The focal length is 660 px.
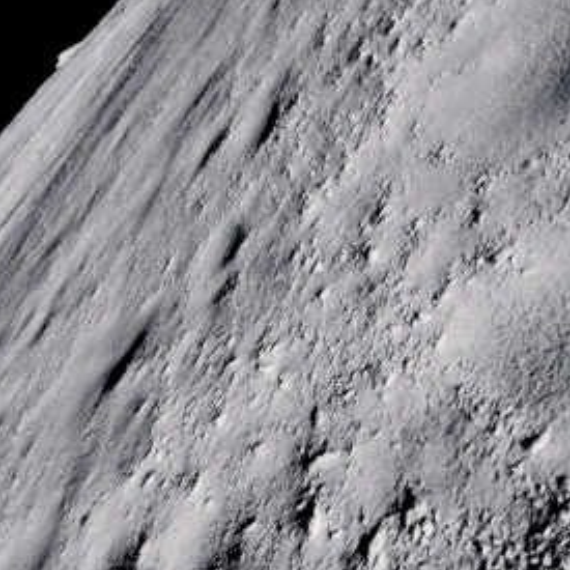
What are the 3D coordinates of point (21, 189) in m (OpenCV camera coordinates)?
(-8.21, -2.98, 19.37)

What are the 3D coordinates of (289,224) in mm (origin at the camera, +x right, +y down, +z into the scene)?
(-1, -408, 4367)

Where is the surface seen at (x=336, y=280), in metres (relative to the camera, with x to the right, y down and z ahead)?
(0.25, -0.04, 3.64)

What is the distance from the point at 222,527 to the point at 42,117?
106 feet

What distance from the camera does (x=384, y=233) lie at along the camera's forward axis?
140 inches

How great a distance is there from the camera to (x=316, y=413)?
3215mm

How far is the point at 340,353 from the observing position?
130 inches

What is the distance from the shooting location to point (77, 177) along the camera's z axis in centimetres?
1220

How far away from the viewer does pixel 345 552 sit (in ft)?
8.80

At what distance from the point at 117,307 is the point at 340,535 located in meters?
3.97

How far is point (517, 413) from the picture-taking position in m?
2.46

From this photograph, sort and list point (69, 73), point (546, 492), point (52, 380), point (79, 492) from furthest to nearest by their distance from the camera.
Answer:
point (69, 73) > point (52, 380) > point (79, 492) > point (546, 492)

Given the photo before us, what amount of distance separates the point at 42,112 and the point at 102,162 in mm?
24986

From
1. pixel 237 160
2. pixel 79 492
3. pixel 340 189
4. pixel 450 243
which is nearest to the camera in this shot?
pixel 450 243

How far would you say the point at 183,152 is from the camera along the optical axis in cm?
730

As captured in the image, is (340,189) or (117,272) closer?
(340,189)

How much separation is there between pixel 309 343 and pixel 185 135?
476 cm

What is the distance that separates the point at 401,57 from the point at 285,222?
133cm

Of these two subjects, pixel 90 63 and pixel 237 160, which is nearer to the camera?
pixel 237 160

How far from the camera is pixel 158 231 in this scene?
6463 millimetres

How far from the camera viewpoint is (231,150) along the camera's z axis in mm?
6062

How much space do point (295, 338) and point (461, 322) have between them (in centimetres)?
104

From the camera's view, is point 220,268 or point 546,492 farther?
point 220,268
